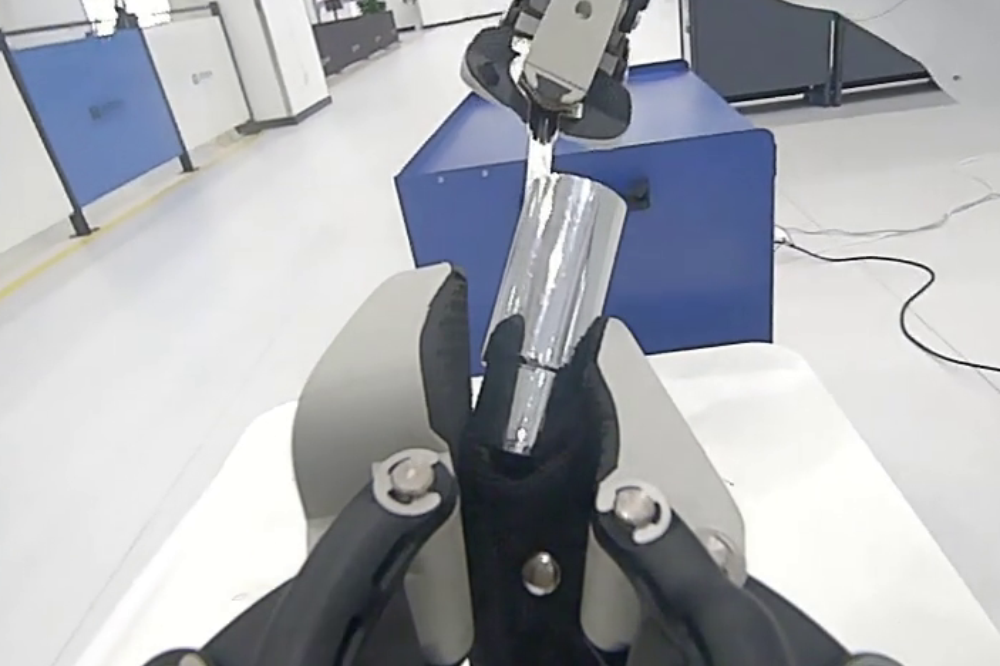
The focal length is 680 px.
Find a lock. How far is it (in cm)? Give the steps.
Location: (554, 289)
Edges: (498, 301), (590, 326)
Size in pixels = √((590 - 498)² + (326 - 301)²) = 95 px
Actual size ≈ 1.8 cm
Distance = focal length × actual size / size in pixels = 680 × 1.8 / 95 = 12.9 cm
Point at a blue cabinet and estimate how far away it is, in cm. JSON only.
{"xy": [684, 218], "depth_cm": 72.9}
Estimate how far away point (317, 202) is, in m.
3.867
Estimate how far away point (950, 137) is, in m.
3.225
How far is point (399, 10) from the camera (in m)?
7.202
